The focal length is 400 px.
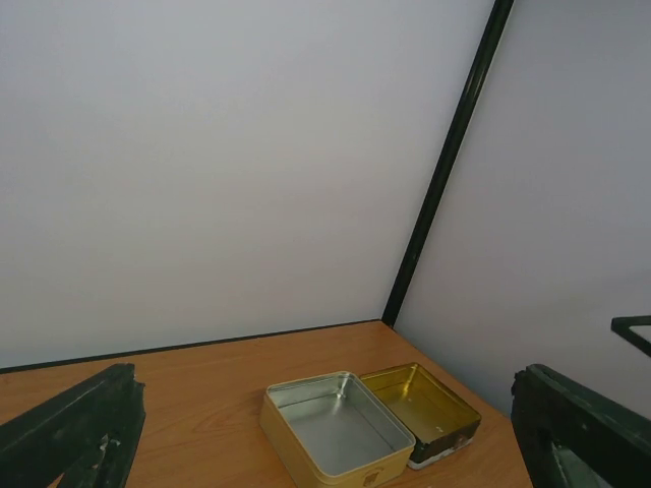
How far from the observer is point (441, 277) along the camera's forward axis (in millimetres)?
1033

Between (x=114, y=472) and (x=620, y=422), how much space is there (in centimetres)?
9.6

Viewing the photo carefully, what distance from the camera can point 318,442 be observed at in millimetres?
618

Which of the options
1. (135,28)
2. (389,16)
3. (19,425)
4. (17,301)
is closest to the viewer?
(19,425)

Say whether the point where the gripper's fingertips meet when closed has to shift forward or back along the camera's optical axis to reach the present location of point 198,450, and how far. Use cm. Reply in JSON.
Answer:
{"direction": "forward", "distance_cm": 45.1}

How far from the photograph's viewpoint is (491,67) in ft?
3.082

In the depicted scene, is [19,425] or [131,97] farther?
[131,97]

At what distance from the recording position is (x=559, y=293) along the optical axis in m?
0.806

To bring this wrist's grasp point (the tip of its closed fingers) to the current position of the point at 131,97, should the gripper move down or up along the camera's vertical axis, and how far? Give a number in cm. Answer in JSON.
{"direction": "up", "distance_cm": 24.6}

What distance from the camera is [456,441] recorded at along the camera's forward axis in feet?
2.180

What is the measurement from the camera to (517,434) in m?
0.092

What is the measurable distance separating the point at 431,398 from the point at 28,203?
76.1 cm

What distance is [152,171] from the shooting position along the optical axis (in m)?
0.620

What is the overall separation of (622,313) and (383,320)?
1.867 feet

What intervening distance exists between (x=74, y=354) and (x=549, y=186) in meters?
0.964

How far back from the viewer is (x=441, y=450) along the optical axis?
64.3cm

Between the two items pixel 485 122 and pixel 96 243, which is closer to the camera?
pixel 96 243

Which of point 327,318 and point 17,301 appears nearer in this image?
point 17,301

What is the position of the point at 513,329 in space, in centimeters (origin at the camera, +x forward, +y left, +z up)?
(87.8, -42.4, -18.8)

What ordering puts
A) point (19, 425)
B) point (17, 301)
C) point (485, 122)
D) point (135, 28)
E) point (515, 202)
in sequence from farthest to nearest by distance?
point (485, 122) → point (515, 202) → point (17, 301) → point (135, 28) → point (19, 425)

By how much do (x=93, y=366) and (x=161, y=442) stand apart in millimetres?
194

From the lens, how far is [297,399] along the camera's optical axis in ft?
2.239

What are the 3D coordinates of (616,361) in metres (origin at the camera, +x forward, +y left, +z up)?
(0.724, -0.542, -0.214)

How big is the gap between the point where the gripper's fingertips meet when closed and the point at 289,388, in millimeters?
608

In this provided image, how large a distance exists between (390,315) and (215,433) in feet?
2.158

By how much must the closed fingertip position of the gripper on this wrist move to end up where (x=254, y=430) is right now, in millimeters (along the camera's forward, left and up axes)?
(511, 105, -249)

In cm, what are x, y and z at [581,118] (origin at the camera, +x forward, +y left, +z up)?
(78.9, -51.9, 25.4)
